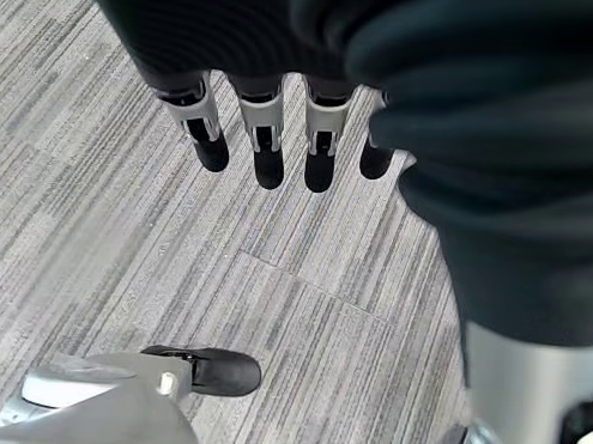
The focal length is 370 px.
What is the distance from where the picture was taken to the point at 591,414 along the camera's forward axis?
0.07 metres

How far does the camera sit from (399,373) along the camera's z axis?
1.874ft

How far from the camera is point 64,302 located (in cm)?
55.3

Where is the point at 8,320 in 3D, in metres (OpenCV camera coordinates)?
(-0.410, 0.141, 0.537)

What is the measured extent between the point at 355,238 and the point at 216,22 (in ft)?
1.86

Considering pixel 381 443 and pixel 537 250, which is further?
pixel 381 443

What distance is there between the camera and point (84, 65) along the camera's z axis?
0.67m

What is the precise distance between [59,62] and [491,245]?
79.5cm

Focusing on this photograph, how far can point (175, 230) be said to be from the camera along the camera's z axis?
0.60 m

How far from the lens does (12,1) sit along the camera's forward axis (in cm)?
68.4

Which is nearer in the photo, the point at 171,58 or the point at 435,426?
the point at 171,58

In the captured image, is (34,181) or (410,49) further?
(34,181)

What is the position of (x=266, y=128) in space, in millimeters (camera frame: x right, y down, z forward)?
(-13, -40, 164)

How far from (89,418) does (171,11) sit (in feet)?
0.67

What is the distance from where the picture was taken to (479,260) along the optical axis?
63 millimetres

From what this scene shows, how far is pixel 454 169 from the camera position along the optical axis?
6.1cm

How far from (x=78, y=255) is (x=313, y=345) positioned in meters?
0.38

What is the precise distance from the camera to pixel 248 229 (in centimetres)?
61.5

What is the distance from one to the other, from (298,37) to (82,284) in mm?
598

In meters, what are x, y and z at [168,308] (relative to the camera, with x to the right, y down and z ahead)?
(-0.193, 0.131, 0.564)

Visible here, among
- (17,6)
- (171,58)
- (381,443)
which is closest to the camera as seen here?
(171,58)

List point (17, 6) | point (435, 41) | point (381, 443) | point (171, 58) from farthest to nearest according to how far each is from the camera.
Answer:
point (17, 6), point (381, 443), point (171, 58), point (435, 41)

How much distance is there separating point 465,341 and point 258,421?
532 millimetres
